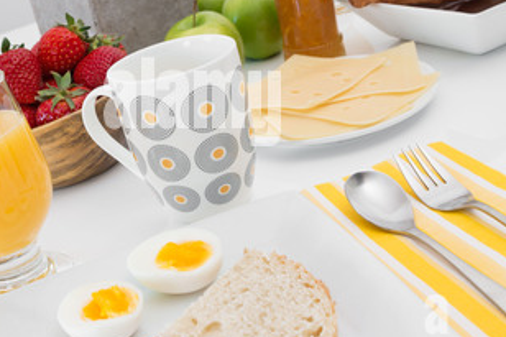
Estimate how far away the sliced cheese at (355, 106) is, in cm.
83.9
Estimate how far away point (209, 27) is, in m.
1.062
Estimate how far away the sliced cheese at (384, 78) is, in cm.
90.0
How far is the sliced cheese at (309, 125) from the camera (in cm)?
82.5
